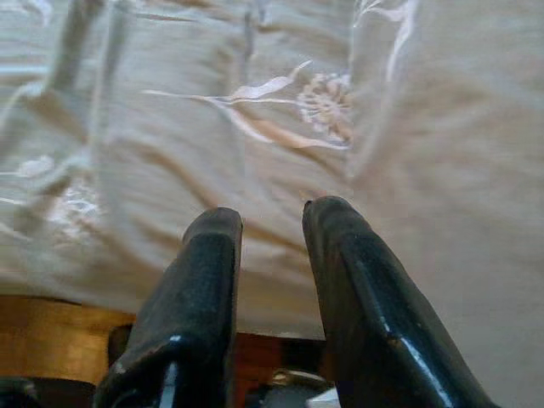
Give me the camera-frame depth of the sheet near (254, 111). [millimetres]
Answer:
288 mm
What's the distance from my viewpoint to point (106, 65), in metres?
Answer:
0.307 m
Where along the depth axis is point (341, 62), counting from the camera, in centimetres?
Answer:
29.2 cm
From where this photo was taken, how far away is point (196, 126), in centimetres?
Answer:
28.8 cm
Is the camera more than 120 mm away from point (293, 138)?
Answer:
Yes
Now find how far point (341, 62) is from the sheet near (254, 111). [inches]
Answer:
3.4 in
